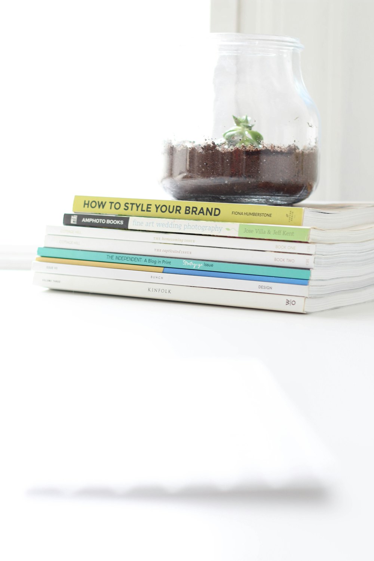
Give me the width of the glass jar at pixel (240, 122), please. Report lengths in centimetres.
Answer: roughly 15.8 cm
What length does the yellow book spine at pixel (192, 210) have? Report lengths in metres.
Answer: Roughly 0.234 m at its longest.
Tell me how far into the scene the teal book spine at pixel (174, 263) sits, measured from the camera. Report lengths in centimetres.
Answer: Approximately 87.8 cm.
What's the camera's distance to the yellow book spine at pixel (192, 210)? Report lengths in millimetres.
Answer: Estimated at 878 mm.
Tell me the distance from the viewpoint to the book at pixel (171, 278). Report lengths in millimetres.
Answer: 883 mm or so.
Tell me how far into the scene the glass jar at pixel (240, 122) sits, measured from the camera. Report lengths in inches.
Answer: Close to 35.1 in.
